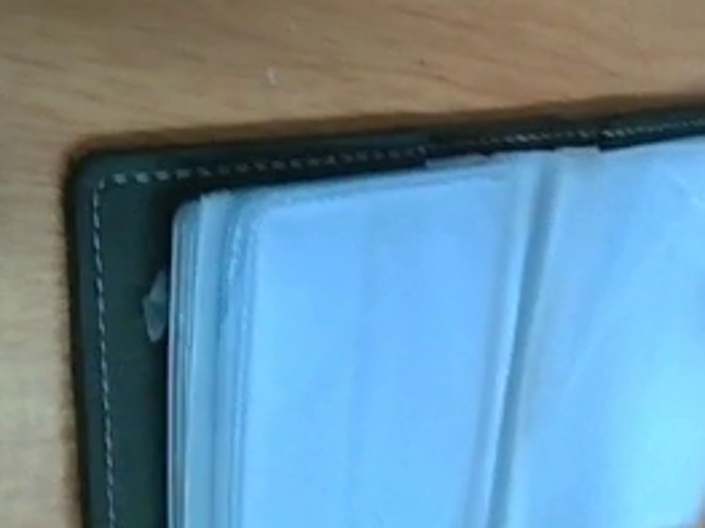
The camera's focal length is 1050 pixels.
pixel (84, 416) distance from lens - 149 millimeters.
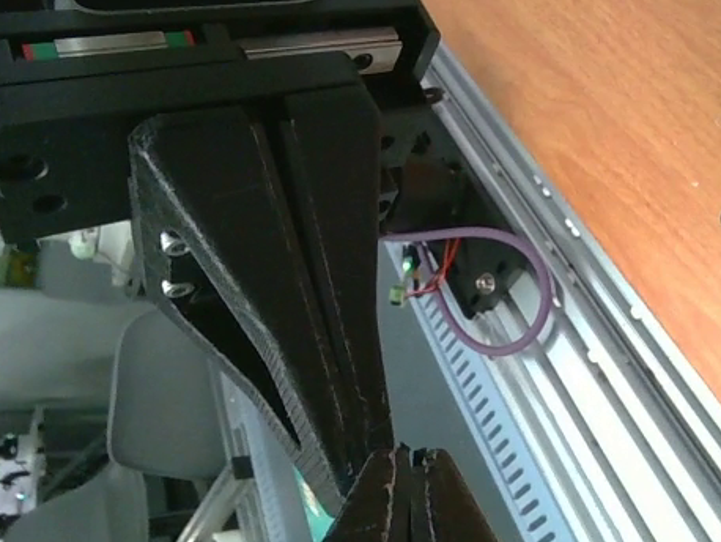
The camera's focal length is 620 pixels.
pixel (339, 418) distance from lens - 114 millimeters.
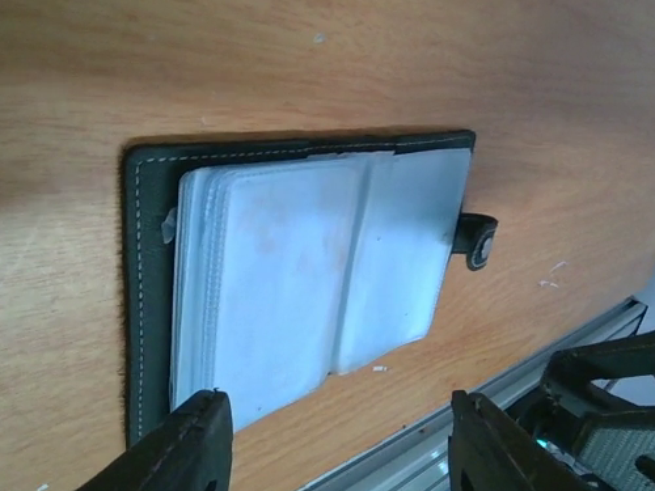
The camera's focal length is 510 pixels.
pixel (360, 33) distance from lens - 162 millimeters.
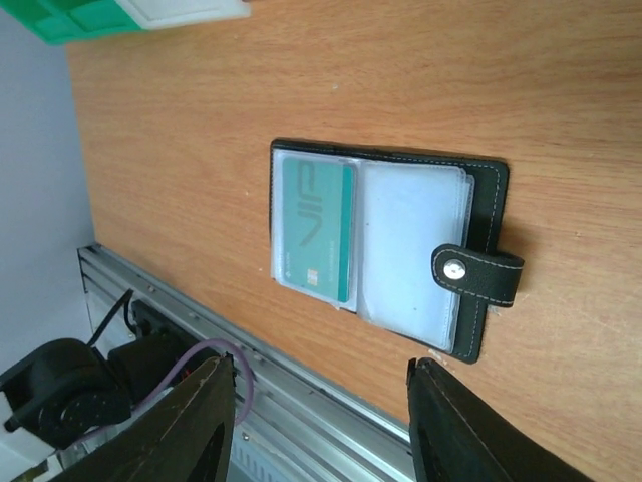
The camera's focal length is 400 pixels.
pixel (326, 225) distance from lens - 241 millimeters.
